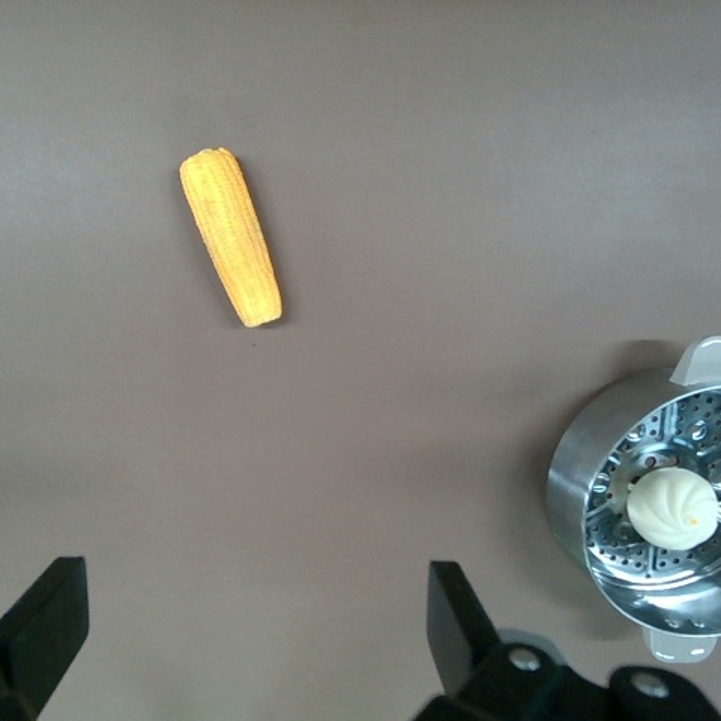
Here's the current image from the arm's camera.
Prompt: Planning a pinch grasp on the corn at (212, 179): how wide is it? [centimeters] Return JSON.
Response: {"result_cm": 4.7}

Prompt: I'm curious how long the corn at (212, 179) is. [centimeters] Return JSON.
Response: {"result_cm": 15.2}

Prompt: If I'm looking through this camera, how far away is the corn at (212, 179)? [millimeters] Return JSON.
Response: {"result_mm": 478}

